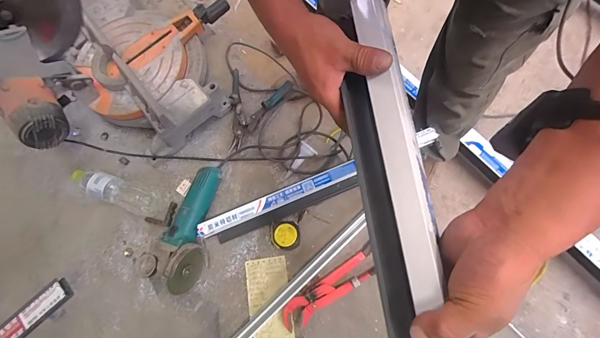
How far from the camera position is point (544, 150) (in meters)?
0.24

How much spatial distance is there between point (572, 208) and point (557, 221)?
13 mm

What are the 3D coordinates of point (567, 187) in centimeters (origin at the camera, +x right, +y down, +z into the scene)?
(18.9, 1.3, 21.6)

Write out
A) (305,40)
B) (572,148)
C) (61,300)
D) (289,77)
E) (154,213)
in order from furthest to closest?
1. (289,77)
2. (154,213)
3. (61,300)
4. (305,40)
5. (572,148)

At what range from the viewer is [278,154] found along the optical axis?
0.74 meters

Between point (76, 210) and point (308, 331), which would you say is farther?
point (76, 210)

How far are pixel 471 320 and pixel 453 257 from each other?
0.05 m

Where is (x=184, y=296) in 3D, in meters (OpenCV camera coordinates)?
(-0.247, 0.274, 0.657)

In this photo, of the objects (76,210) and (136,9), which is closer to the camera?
(76,210)

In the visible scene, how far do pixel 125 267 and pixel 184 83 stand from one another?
43.6cm

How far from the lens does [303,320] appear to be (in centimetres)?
62.1

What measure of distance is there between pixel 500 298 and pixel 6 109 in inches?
30.23

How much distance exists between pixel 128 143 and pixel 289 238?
0.46m

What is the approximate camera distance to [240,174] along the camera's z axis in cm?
73.7

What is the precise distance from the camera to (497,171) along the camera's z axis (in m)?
0.88

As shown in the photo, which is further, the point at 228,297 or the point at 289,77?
the point at 289,77

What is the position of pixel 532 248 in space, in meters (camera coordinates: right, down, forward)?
(0.166, 0.057, 0.218)

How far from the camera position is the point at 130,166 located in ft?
2.44

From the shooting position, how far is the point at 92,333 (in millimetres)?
633

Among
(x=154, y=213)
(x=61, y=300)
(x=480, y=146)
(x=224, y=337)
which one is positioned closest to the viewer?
(x=61, y=300)

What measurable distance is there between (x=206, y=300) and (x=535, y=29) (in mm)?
780

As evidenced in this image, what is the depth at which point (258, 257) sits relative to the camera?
67.4 cm

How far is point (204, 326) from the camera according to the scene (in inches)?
25.13
